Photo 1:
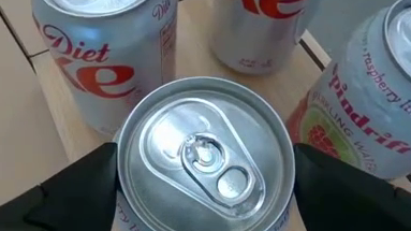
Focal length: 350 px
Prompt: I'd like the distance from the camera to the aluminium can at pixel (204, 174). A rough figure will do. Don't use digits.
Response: eleven centimetres

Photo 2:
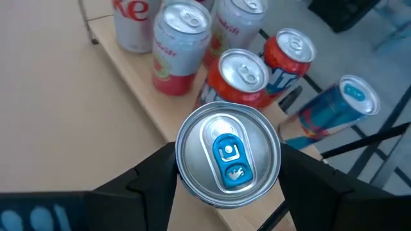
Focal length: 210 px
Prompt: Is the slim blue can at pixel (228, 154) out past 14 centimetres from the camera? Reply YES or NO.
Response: NO

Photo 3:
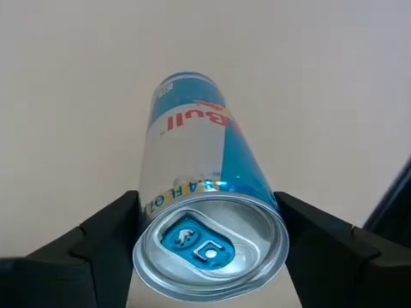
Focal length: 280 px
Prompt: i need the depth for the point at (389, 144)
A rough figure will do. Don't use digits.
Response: thirty-eight centimetres

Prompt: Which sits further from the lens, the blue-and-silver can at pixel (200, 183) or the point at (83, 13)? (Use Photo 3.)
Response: the point at (83, 13)

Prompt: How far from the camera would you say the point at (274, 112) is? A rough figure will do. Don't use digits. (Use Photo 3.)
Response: thirty-two centimetres

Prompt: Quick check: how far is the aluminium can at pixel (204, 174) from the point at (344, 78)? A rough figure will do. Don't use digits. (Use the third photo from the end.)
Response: eight centimetres

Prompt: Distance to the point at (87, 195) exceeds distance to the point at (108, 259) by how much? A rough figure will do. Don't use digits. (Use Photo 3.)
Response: twenty-two centimetres

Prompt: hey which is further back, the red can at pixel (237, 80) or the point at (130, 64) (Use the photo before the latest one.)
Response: the point at (130, 64)

